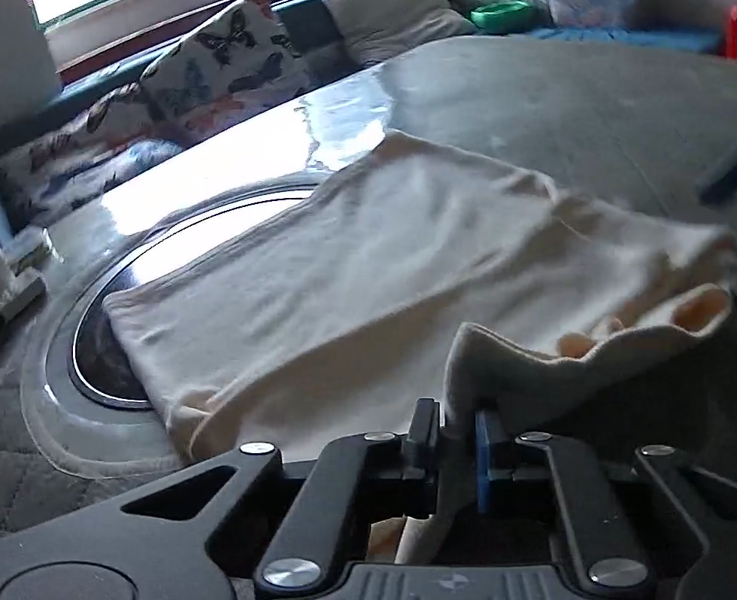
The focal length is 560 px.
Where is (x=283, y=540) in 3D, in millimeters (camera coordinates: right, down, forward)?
(-12, 32, 71)

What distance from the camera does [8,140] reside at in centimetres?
165.4

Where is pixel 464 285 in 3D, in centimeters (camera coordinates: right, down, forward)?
(4.7, -0.7, 27.2)

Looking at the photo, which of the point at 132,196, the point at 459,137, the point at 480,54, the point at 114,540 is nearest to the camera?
the point at 114,540

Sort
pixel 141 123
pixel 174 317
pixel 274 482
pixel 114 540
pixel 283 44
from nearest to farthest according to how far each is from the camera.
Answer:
1. pixel 114 540
2. pixel 274 482
3. pixel 174 317
4. pixel 141 123
5. pixel 283 44

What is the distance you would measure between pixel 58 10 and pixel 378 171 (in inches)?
107.04

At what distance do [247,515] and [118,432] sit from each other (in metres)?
0.232

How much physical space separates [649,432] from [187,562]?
179 millimetres

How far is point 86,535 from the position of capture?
0.067m

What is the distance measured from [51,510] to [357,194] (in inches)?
11.93

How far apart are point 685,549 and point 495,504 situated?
0.134 feet

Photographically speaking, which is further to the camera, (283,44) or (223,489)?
(283,44)

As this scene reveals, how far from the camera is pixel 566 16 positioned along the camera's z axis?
201.2 centimetres

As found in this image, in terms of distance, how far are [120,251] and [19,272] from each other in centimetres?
14.4

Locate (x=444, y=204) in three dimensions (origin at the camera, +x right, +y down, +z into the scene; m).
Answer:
(0.050, -0.063, 0.366)

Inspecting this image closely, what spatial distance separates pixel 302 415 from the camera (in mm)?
228

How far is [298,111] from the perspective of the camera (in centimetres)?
67.9

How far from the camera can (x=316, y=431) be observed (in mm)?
221

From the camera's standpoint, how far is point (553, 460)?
9.3cm

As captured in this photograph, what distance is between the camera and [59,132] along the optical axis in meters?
1.699

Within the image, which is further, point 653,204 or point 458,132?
point 458,132

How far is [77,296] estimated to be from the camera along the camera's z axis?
0.423 m

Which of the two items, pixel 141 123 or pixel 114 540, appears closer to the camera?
pixel 114 540
